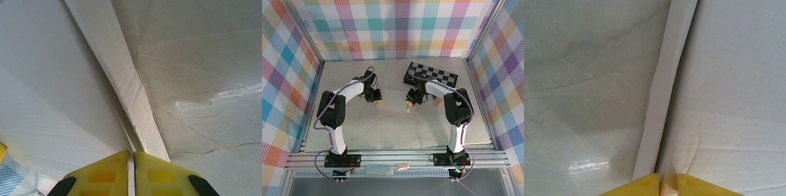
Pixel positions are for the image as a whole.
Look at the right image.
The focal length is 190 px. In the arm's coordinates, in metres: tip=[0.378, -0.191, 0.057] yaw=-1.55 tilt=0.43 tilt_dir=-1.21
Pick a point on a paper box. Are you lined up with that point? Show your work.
Paper box: pixel (745, 94)
Going straight down, the gripper lands at: (654, 163)
Gap right in the image ≈ 0.063 m
Gap up in the image ≈ 0.037 m
Image right, in the arm's axes = (cos(yaw), sin(yaw)) = (cos(-1.55), sin(-1.55)) = (0.021, -1.000)
Image up, in the arm's axes = (-sin(yaw), cos(yaw)) = (1.000, 0.021)
Move = gap right · image right + gap up · image up = 0.063 · (0.021, -1.000) + 0.037 · (1.000, 0.021) = (0.038, -0.062) m
Goal = tip + move = (0.378, -0.191) + (0.038, -0.062) = (0.416, -0.253) m
Distance to move = √(0.038² + (-0.062)²) = 0.073 m
Lined up (within 0.02 m)? 0.073 ≥ 0.02, so no
